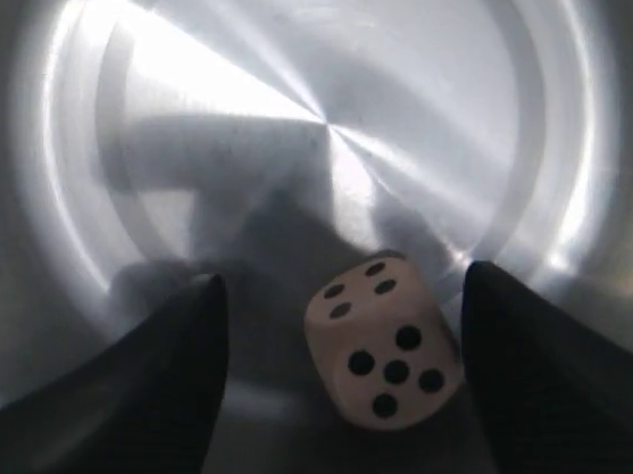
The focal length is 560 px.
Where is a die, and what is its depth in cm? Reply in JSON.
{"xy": [383, 349], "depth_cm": 11.9}
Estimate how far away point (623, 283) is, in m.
0.129
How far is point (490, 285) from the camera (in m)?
0.103
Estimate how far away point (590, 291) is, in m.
0.136
